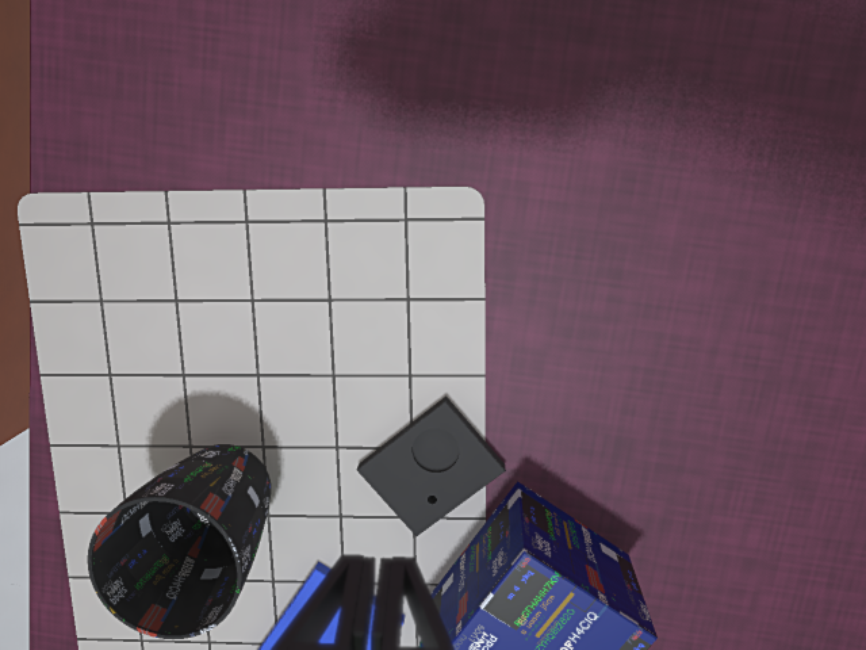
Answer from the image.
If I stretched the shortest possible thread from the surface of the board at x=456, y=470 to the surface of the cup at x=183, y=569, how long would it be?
0.050 m
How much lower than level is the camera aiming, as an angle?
76 deg
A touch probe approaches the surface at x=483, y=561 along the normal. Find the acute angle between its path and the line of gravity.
90 deg
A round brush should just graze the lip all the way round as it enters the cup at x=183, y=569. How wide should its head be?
0.069 m
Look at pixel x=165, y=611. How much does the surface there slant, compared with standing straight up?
4 deg
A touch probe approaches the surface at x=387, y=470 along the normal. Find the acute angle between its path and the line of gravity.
0 deg
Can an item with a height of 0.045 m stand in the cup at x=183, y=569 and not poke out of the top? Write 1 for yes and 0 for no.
1
